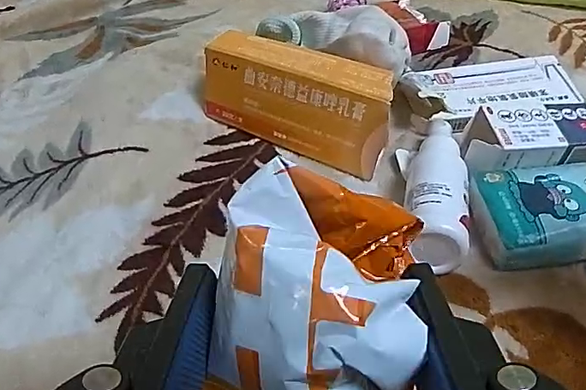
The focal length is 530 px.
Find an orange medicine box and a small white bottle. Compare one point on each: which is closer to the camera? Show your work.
Orange medicine box: at (300, 111), depth ≈ 27.0 cm
Small white bottle: at (439, 197), depth ≈ 21.8 cm
Compare the depths: 21.8 < 27.0
Answer: small white bottle
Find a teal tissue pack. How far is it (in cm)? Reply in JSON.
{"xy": [553, 215], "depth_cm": 21.9}
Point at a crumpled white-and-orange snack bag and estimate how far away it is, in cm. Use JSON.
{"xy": [314, 298], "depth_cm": 8.8}
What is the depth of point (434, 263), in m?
0.216
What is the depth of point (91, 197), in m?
0.241
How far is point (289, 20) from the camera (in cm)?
29.9
